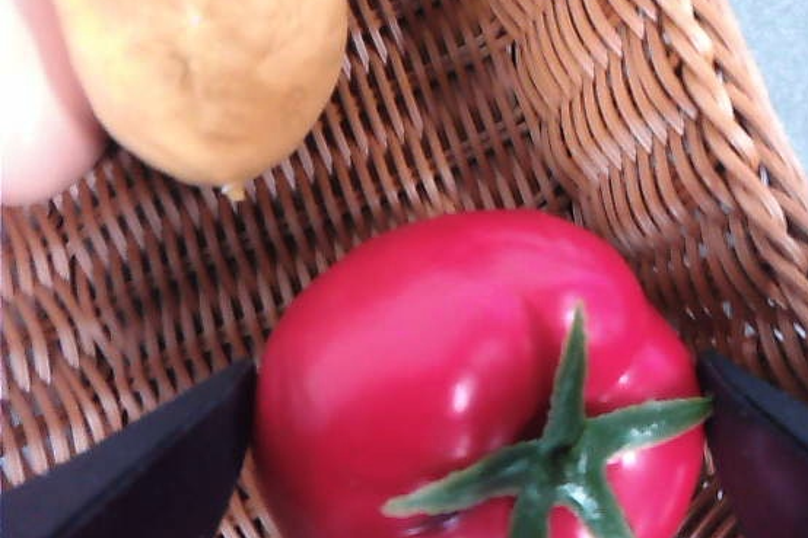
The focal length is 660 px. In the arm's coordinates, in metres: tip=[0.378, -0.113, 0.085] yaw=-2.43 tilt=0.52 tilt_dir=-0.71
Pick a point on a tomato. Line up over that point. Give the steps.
Tomato: pixel (425, 347)
Spot straight below the gripper: (483, 374)
Gap right in the image ≈ -0.007 m
Gap up in the image ≈ 0.005 m
Image right, in the arm's axes = (cos(yaw), sin(yaw)) = (cos(-2.43), sin(-2.43)) = (-0.757, -0.653)
Image up, in the arm's axes = (-sin(yaw), cos(yaw)) = (0.653, -0.757)
Move = gap right · image right + gap up · image up = -0.007 · (-0.757, -0.653) + 0.005 · (0.653, -0.757) = (0.009, 0.001) m
Target = tip + move = (0.378, -0.113) + (0.009, 0.001) = (0.387, -0.112) m
Distance to move = √(0.009² + 0.001²) = 0.009 m
Lined up to begin with (within 0.02 m)? 0.009 < 0.02, so yes
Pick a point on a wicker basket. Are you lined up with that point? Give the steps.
Wicker basket: pixel (627, 83)
Spot straight below the gripper: (483, 374)
Gap right in the image ≈ 0.030 m
Gap up in the image ≈ 0.060 m
Image right, in the arm's axes = (cos(yaw), sin(yaw)) = (cos(-2.43), sin(-2.43)) = (-0.757, -0.653)
Image up, in the arm's axes = (-sin(yaw), cos(yaw)) = (0.653, -0.757)
Move = gap right · image right + gap up · image up = 0.030 · (-0.757, -0.653) + 0.060 · (0.653, -0.757) = (0.016, -0.065) m
Target = tip + move = (0.378, -0.113) + (0.016, -0.065) = (0.394, -0.178) m
Distance to move = √(0.016² + (-0.065)²) = 0.067 m
Lined up (within 0.02 m)? 0.067 ≥ 0.02, so no
